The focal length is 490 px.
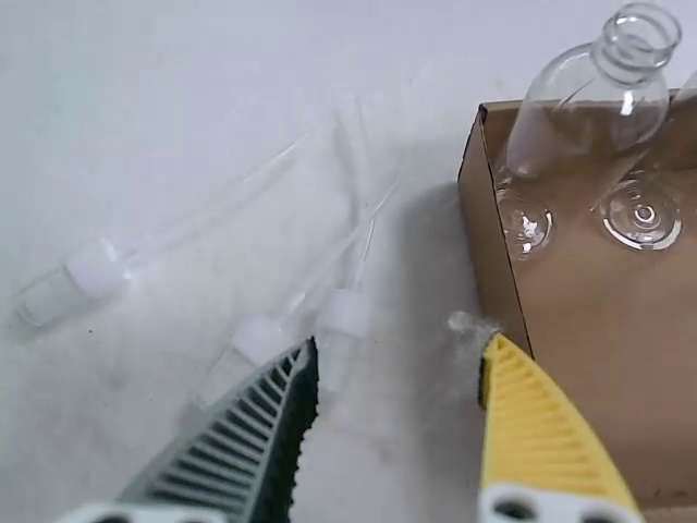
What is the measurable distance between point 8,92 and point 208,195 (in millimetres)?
131

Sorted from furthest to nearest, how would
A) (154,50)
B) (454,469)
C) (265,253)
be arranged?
(154,50)
(265,253)
(454,469)

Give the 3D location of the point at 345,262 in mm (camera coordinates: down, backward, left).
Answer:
(-1, -219, 1)

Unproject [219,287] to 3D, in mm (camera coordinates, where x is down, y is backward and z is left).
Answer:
(10, -215, 56)

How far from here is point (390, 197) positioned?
0.234 meters

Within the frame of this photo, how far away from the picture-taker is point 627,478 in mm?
181

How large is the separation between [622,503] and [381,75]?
23.6cm

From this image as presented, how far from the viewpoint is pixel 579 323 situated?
0.206 metres

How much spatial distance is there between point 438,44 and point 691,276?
0.566 feet

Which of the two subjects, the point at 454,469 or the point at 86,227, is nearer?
the point at 454,469

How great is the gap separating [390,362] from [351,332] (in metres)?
0.020

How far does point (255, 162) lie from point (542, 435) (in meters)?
0.189

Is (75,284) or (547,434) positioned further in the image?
(75,284)

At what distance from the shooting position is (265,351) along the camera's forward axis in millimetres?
198

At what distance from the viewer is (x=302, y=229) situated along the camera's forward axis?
22.6cm

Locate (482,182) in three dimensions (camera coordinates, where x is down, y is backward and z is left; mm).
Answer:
(-33, -198, -54)

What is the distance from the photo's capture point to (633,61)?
0.440 feet

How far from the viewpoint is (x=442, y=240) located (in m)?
0.224

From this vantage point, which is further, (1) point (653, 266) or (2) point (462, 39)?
(2) point (462, 39)

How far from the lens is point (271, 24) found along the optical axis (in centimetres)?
28.2

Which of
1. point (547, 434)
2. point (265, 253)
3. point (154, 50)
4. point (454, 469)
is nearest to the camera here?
point (547, 434)

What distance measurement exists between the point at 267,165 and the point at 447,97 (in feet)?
0.331

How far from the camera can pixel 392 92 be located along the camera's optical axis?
261 mm
